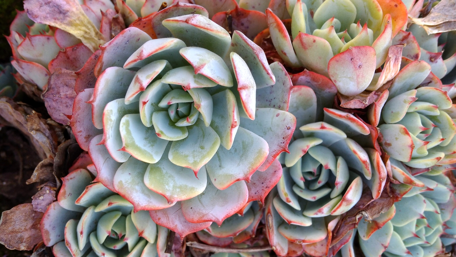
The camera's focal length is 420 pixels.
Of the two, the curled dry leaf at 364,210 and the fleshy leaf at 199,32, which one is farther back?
The curled dry leaf, I'd say.
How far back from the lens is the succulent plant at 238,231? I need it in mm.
Somewhere near 228 mm.
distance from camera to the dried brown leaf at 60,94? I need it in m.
It's about 0.216 m away.
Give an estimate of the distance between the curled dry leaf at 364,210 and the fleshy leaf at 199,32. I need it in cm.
My estimate is 12.2 cm.
